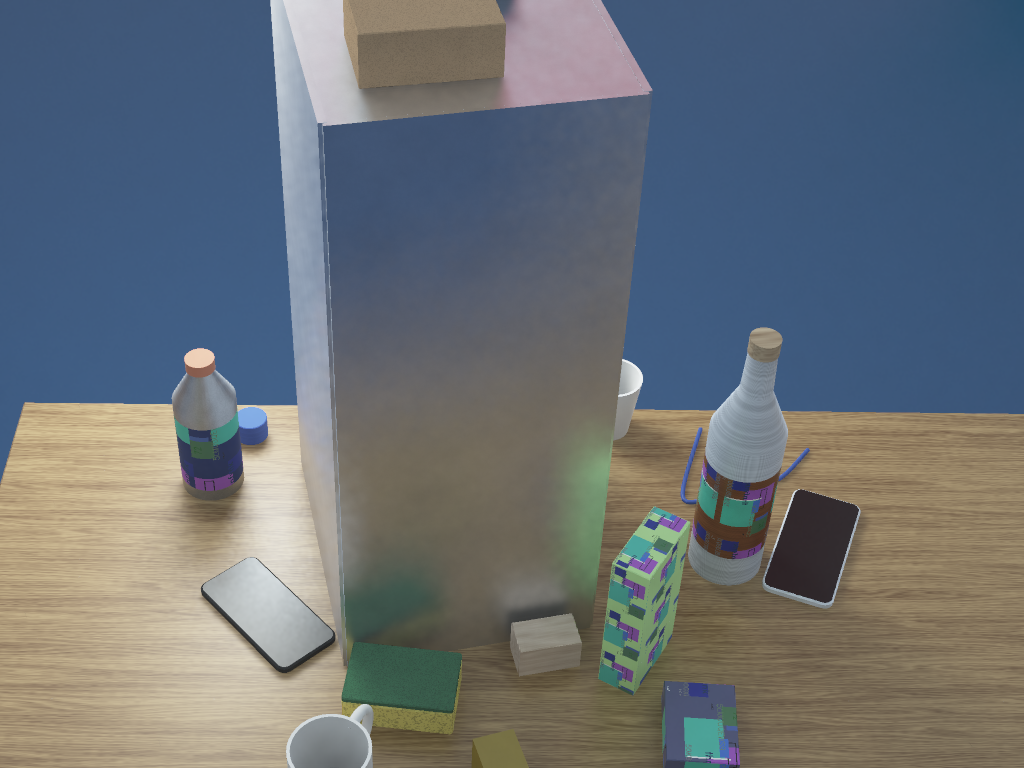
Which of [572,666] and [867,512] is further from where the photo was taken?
[867,512]

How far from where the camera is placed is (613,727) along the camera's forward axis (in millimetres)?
1514

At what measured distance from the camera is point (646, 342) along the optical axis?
2.966 m

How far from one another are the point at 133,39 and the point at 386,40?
8.900 feet

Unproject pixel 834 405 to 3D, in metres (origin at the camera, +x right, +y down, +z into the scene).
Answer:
(0.573, 0.038, 2.857)

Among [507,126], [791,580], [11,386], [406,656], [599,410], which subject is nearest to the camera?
[507,126]

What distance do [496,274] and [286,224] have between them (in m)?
0.336

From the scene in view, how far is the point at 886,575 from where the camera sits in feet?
5.481

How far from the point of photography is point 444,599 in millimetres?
1520

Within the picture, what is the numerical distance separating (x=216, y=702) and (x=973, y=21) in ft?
9.927

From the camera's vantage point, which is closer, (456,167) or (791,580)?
(456,167)

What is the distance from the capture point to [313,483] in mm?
1626

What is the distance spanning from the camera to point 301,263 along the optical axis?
1426 millimetres

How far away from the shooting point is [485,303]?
1.289 m

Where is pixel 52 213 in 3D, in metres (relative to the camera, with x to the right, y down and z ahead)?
(-0.912, -0.338, 3.189)

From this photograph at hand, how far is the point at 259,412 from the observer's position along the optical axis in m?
1.779

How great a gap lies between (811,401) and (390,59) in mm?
1822

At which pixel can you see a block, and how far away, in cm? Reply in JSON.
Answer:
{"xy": [545, 644], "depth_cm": 153.7}
